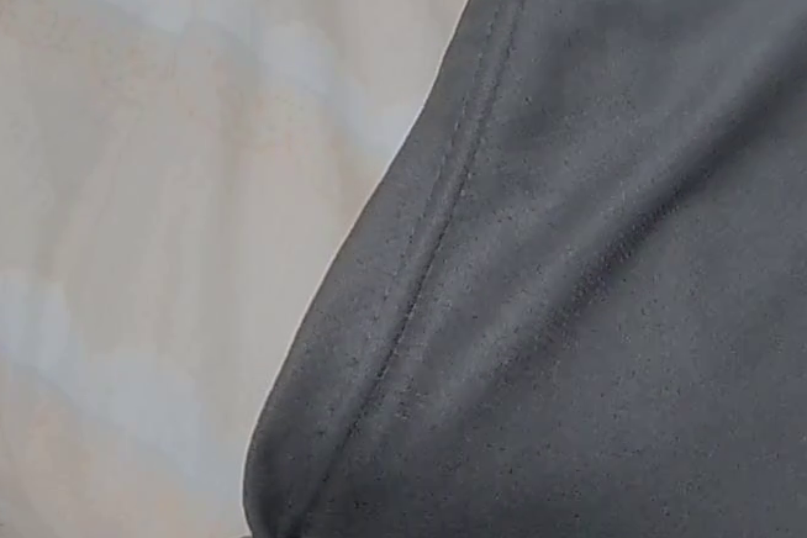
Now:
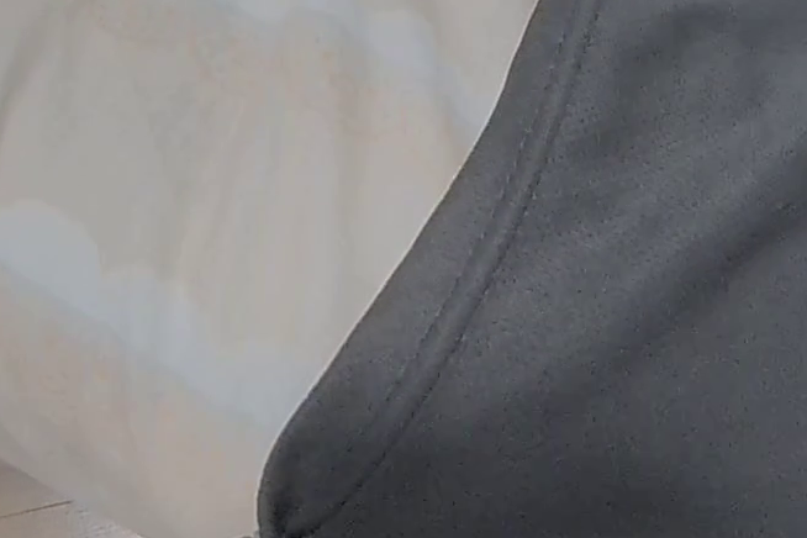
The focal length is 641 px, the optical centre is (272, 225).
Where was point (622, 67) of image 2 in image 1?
[526, 86]
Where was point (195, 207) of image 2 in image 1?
[79, 213]
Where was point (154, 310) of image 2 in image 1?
[32, 312]
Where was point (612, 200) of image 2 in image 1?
[503, 219]
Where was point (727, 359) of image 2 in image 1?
[620, 385]
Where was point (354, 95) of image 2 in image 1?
[247, 107]
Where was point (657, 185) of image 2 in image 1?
[553, 205]
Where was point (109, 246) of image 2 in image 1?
out of view
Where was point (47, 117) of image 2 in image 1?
out of view
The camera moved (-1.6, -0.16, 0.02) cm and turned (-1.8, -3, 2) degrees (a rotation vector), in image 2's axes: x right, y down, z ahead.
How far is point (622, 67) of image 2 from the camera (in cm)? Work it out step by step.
Match in image 1: (526, 86)
Lens distortion: too large to triangulate
Depth ≈ 12.9 cm
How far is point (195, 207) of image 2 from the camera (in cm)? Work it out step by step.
Match in image 1: (79, 213)
Lens distortion: small
Without the rotation = (79, 213) rotated by (1.8, 3, -2) degrees = (114, 199)
Parallax in x = 114 − 195 = -81 px
Pixels from centre = 114 − 272 = -158 px
Depth = (focal length × move right − pixels from centre × move ahead) ÷ parallax = (641 × (-1.6) − (-158) × 0.02) ÷ (-81) = (-1025.6 − (-3.16)) ÷ (-81) = -1022.44 ÷ (-81) = 12.6 cm
